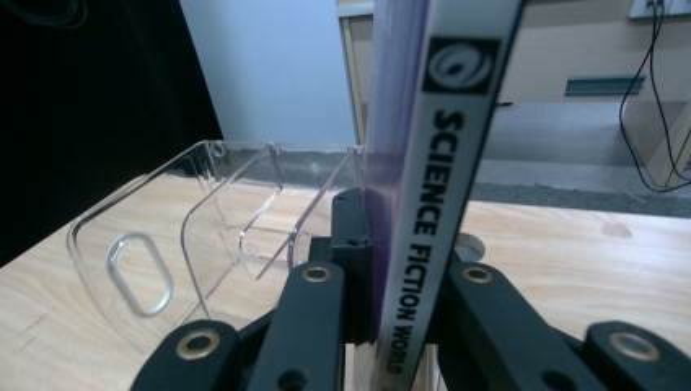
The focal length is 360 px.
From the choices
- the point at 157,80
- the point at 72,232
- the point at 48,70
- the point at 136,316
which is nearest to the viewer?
the point at 72,232

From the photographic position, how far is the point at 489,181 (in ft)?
4.705

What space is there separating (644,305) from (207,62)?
176.1cm

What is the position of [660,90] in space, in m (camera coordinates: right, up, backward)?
(0.957, 0.317, -1.067)

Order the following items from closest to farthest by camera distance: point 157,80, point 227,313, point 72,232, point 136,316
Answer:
1. point 72,232
2. point 136,316
3. point 227,313
4. point 157,80

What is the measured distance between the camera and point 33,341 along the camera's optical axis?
349 millimetres

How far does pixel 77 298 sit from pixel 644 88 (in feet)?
4.834

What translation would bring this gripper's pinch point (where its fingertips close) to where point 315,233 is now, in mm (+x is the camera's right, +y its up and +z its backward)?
(-27, -17, -104)

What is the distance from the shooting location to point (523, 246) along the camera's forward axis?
35.5cm

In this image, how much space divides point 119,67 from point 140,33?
7.13 inches

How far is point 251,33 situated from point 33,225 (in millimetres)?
1097

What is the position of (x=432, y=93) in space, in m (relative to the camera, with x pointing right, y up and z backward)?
(0.010, 0.012, -0.042)

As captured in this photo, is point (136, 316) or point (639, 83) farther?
point (639, 83)

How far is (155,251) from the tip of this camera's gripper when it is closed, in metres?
0.260

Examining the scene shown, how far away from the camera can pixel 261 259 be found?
394 mm

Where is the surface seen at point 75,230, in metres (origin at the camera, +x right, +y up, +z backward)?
(-0.185, -0.024, -0.242)

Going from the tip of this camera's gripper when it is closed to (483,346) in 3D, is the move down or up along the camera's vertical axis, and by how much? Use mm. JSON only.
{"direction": "down", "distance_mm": 18}

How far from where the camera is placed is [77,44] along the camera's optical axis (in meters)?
1.299

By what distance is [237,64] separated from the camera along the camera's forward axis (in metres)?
1.600

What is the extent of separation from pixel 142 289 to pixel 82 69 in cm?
134.5

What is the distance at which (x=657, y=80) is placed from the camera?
105.9 centimetres

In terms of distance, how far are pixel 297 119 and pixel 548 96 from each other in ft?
3.385

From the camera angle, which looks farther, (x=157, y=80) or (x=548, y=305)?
(x=157, y=80)

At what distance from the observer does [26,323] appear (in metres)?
0.370

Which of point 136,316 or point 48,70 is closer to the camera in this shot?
point 136,316

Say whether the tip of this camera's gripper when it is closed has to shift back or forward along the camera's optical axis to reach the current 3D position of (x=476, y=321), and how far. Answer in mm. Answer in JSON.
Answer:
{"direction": "back", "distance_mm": 53}

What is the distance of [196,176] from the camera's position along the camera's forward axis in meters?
0.329
